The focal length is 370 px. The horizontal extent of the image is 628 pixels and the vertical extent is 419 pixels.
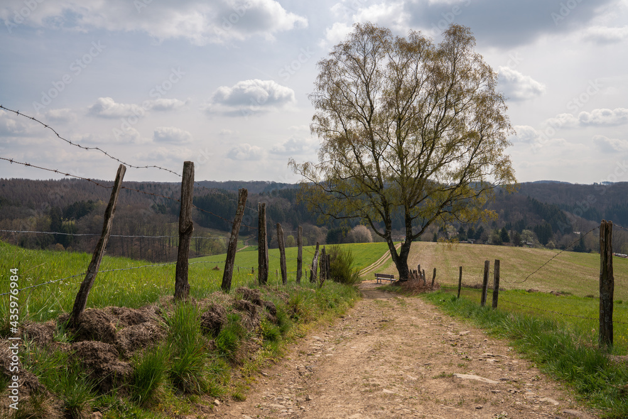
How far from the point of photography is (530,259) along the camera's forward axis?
5566 centimetres

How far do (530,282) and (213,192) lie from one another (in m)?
39.2

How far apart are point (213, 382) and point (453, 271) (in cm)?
4215

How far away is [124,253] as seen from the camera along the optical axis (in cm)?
3244

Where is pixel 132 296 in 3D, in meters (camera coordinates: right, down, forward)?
(-2.72, 1.31, 5.60)

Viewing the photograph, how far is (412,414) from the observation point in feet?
14.1

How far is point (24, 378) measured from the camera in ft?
9.82

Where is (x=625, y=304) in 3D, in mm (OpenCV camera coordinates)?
(19952, 6121, 23984)

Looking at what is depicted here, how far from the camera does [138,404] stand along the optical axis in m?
3.63

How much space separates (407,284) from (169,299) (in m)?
21.4

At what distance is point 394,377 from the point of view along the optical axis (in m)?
5.63

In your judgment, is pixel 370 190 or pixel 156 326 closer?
pixel 156 326

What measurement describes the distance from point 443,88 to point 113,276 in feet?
69.7

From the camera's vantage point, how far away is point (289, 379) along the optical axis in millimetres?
5820

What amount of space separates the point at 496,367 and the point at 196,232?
38128 mm

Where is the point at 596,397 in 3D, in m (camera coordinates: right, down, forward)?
(3.52, 2.34, 4.66)

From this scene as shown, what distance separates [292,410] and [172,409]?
1.49 meters

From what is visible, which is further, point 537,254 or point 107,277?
point 537,254

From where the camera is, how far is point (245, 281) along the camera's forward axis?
33.3ft

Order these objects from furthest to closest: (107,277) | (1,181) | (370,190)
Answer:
(370,190), (1,181), (107,277)

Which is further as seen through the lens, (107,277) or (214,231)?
(214,231)

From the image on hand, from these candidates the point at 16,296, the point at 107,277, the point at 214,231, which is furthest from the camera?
the point at 214,231

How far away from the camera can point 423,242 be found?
2677 inches
